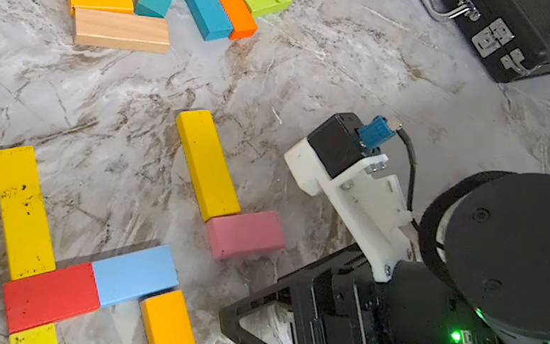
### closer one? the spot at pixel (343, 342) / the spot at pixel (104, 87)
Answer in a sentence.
When the spot at pixel (343, 342) and the spot at pixel (104, 87) are compared by distance to the camera, the closer is the spot at pixel (343, 342).

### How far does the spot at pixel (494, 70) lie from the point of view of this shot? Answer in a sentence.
The distance from the camera to the spot at pixel (494, 70) is 66.5 cm.

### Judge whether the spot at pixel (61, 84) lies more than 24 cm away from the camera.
yes

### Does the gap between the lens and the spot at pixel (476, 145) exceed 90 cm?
no

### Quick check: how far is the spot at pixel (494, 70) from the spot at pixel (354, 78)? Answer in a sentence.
The straight-line distance between the spot at pixel (494, 70) and the spot at pixel (354, 78) is 21.3 cm.

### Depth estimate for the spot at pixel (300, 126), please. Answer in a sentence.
Looking through the camera, the spot at pixel (300, 126) is about 48.7 cm away.

